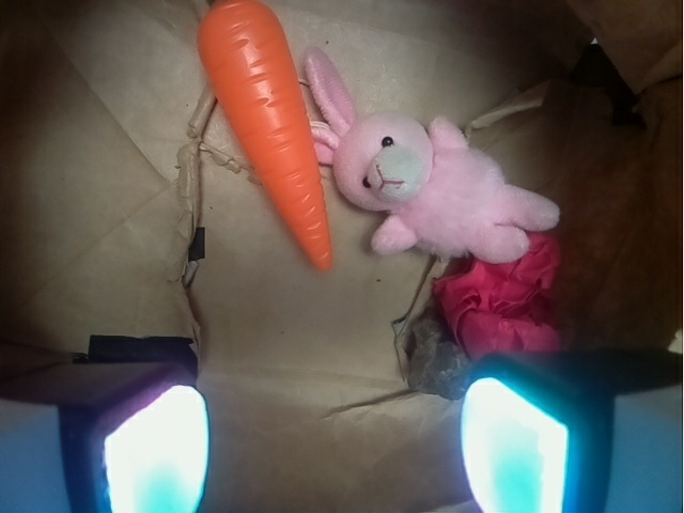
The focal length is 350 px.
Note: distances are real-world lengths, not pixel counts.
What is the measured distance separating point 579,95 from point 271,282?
0.153 metres

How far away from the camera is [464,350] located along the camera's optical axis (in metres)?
0.136

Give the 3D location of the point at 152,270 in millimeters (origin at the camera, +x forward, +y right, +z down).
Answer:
(139, -69, 4)

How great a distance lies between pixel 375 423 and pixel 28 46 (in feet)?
0.707

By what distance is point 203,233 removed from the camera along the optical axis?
0.140 metres

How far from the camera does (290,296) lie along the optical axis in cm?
15.2

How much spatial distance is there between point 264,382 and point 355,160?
10.5 cm

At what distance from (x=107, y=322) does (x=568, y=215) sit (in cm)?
19.0

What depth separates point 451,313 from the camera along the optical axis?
137mm

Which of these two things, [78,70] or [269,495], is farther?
[269,495]

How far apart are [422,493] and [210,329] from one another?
0.148m

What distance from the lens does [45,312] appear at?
0.448 feet

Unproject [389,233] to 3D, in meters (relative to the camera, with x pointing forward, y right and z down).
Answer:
(0.131, 0.024, -0.010)

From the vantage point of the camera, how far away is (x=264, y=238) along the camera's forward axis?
14.5 centimetres

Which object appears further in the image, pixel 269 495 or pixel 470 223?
pixel 269 495

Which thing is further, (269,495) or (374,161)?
(269,495)

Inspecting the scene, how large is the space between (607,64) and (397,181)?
105 mm

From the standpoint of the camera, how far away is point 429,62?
0.134m

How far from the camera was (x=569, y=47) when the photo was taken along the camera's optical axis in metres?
0.137

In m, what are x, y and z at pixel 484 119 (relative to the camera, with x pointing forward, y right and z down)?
(0.131, 0.061, -0.054)

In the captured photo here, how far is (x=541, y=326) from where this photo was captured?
0.387 feet
